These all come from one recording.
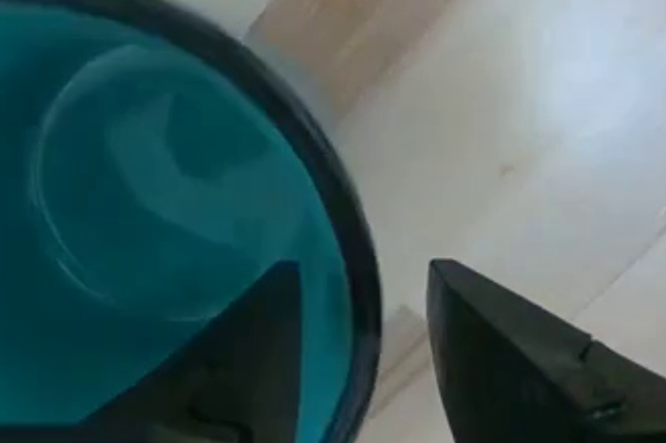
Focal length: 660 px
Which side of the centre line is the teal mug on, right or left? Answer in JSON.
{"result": "left"}
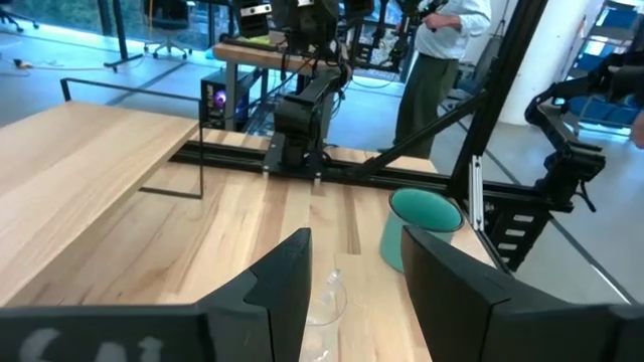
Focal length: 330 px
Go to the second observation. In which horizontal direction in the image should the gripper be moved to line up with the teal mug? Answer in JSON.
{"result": "right"}
